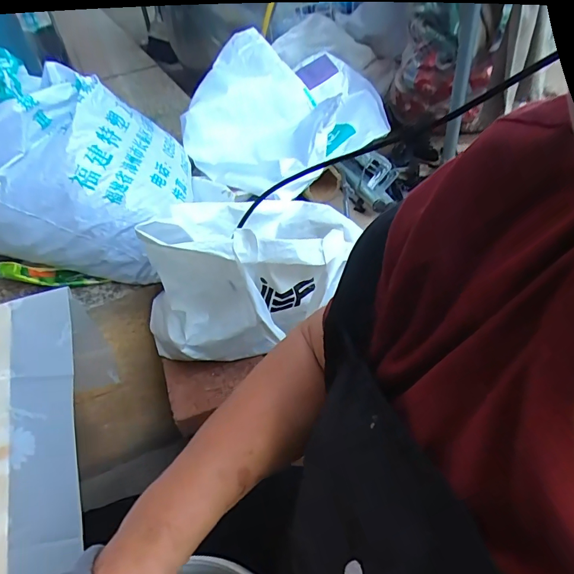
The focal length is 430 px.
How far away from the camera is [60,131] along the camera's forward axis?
1.980 feet

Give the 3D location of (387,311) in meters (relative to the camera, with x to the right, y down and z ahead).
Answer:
(0.056, 0.013, 0.239)

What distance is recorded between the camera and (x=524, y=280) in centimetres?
18.8

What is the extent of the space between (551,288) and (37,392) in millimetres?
483

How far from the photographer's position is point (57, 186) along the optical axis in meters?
0.597

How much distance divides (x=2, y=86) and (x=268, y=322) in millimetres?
549

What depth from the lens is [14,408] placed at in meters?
0.437

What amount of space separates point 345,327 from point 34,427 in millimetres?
346

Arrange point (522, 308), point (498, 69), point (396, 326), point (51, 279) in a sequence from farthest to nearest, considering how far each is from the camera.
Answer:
point (498, 69), point (51, 279), point (396, 326), point (522, 308)

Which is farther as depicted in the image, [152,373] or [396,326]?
[152,373]

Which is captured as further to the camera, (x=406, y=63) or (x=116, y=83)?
(x=116, y=83)

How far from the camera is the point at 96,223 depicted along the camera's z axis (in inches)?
24.04

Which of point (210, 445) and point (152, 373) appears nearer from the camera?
point (210, 445)

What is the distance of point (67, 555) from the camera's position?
360 mm

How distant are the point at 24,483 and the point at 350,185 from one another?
0.706 metres

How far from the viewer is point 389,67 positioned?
1135 millimetres

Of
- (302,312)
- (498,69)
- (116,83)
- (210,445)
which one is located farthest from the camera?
(116,83)

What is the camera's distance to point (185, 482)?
0.971ft

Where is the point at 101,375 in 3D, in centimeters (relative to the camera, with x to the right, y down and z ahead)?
(-29.4, 14.0, 68.0)

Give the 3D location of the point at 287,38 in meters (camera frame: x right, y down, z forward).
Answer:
(0.002, -0.672, 1.163)

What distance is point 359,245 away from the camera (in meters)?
0.297

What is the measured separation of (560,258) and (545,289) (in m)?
0.015

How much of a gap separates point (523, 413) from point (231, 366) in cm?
48.9
